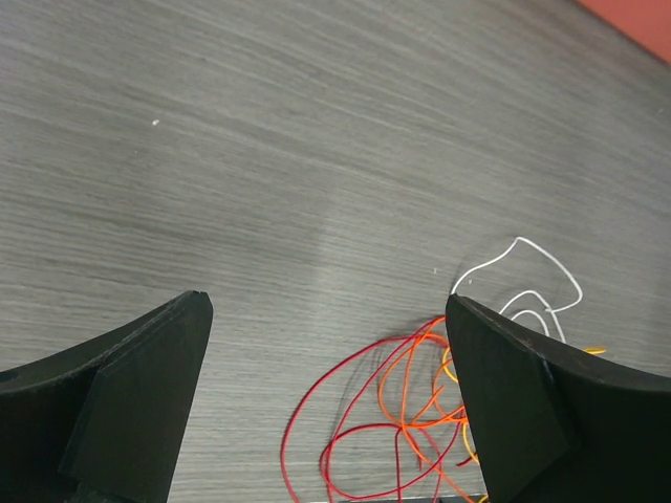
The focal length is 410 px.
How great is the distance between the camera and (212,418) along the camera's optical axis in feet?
0.798

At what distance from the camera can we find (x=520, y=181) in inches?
12.66

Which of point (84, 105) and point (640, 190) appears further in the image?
point (640, 190)

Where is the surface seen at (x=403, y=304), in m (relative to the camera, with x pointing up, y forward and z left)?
(-0.035, 0.289, -0.047)

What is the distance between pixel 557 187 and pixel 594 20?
14.1 cm

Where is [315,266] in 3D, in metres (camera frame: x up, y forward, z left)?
(-0.008, 0.260, 0.014)

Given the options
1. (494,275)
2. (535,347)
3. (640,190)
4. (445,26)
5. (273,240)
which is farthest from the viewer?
(640,190)

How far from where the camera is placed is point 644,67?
14.45 inches

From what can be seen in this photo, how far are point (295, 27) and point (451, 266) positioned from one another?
0.622 ft

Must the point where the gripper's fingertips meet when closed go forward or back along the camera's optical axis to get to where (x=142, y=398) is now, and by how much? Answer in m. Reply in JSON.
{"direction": "back", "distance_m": 0.053}

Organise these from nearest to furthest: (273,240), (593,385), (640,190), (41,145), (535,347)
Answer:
(593,385) < (535,347) < (41,145) < (273,240) < (640,190)

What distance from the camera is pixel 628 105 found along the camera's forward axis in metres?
0.364

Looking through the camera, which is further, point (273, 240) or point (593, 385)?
point (273, 240)

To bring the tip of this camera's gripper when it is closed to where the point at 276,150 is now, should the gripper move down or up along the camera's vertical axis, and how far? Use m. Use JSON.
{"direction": "up", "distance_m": 0.079}

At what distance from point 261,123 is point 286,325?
0.401ft

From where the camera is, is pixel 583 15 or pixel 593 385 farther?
pixel 583 15

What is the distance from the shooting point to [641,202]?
1.263 ft

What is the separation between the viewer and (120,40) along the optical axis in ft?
0.673

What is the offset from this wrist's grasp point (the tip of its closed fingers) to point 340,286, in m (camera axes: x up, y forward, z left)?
(-0.003, 0.119, -0.006)

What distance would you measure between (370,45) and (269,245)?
14.2 cm

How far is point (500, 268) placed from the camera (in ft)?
1.058

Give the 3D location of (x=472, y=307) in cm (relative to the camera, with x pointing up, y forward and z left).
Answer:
(-1.6, 12.4, -4.1)

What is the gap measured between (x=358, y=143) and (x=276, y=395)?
0.168 metres

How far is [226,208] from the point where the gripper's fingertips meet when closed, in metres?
0.113

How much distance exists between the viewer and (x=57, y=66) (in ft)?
0.643

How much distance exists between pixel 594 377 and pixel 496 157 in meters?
0.267

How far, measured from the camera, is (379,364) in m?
0.286
